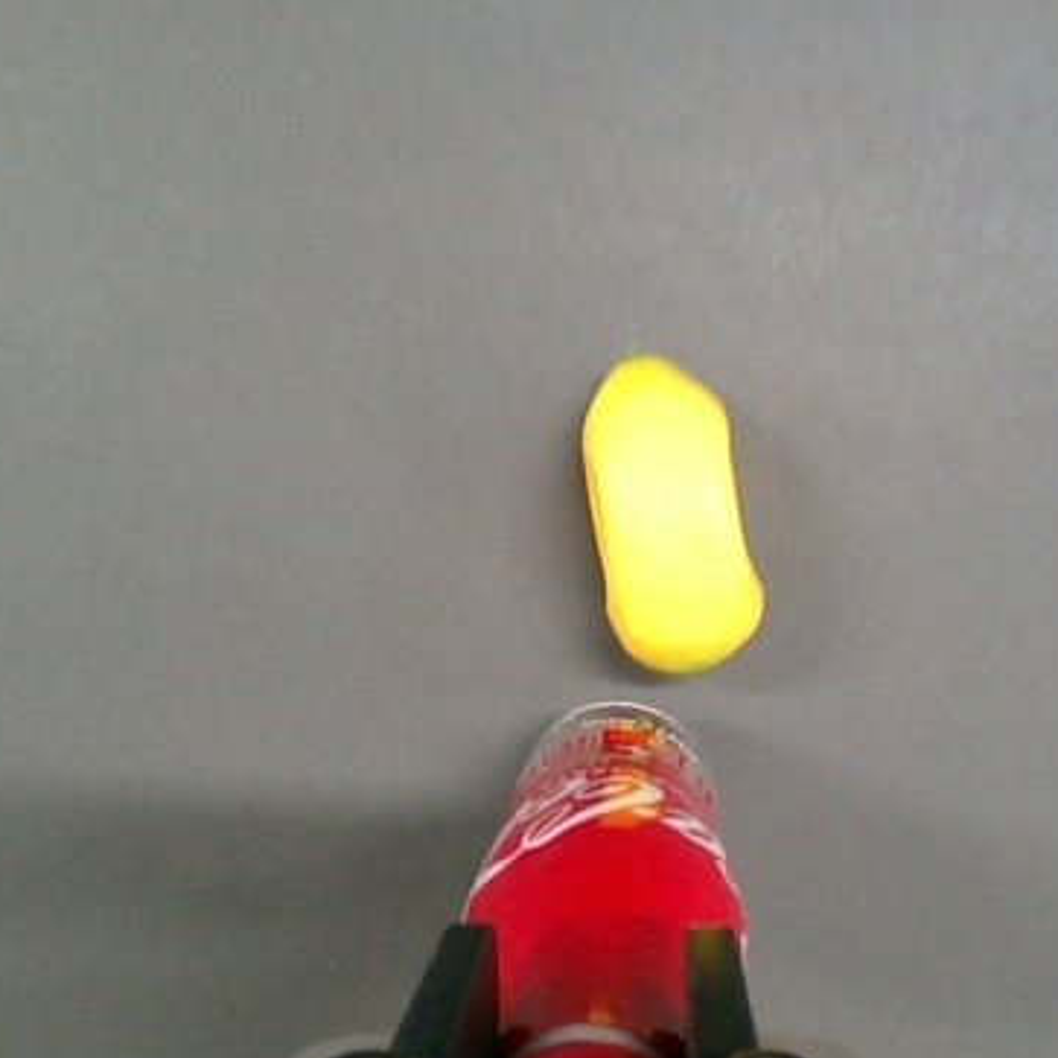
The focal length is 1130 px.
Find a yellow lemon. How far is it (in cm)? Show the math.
Location: (668, 514)
Edges: (634, 356), (699, 673)
Size in pixels = √((699 − 634)² + (673 − 356)²) = 324 px
Actual size ≈ 8.6 cm
Distance from the camera = focal length × actual size / size in pixels = 1130 × 8.6 / 324 = 30.0 cm
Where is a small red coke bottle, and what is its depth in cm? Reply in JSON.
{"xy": [598, 910], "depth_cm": 17.4}
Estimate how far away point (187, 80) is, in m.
0.312
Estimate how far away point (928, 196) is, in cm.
32.7
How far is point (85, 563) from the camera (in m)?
0.323
